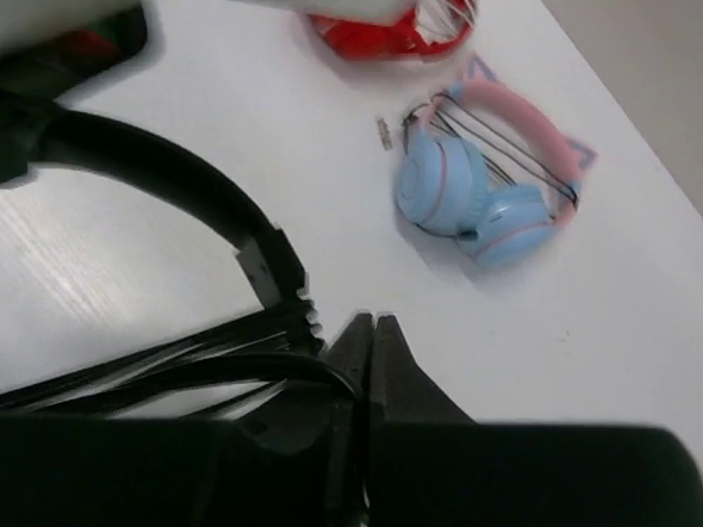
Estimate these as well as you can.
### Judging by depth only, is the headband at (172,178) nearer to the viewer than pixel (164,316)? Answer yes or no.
Yes

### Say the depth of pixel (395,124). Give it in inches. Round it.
20 in

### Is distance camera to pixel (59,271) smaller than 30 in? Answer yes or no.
Yes

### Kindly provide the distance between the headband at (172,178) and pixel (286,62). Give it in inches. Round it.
13 in

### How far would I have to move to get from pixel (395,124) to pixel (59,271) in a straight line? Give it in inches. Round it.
12 in

